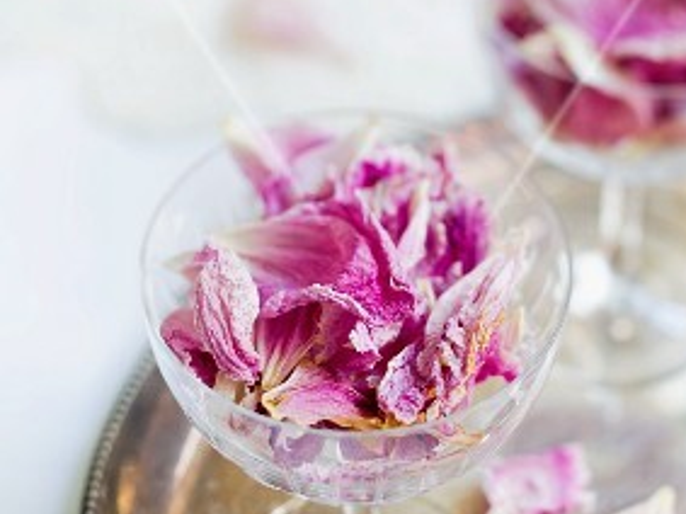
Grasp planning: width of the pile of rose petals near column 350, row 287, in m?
About 0.071 m.
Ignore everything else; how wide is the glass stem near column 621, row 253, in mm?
About 11 mm.
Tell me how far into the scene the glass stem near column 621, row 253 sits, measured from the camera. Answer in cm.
About 75.0 cm.
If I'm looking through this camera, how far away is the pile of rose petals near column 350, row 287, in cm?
About 59.5 cm.
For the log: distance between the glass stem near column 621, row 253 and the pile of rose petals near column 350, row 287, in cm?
About 17.1 cm.
